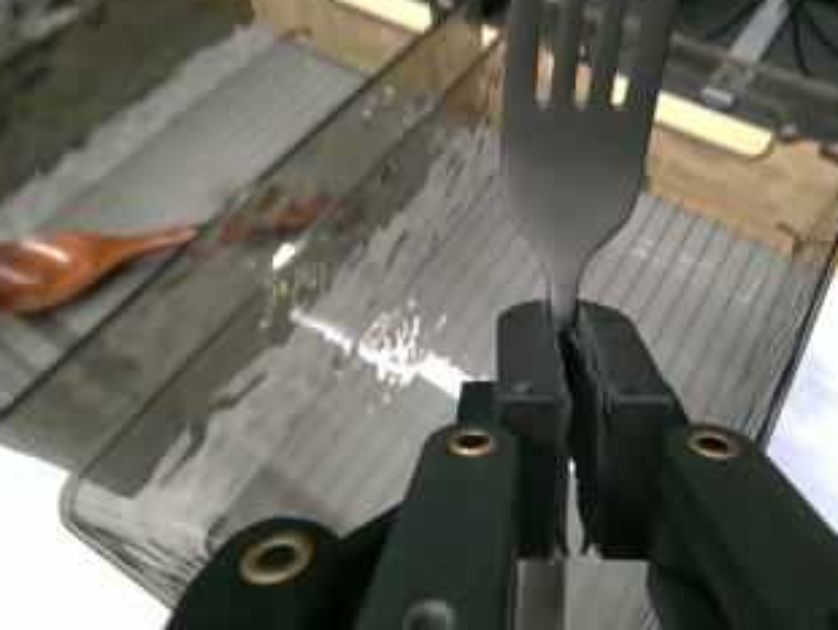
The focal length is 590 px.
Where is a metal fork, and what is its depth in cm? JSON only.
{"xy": [574, 144], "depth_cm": 8.3}
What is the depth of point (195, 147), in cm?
32.2
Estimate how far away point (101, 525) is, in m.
0.156
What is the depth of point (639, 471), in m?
0.071
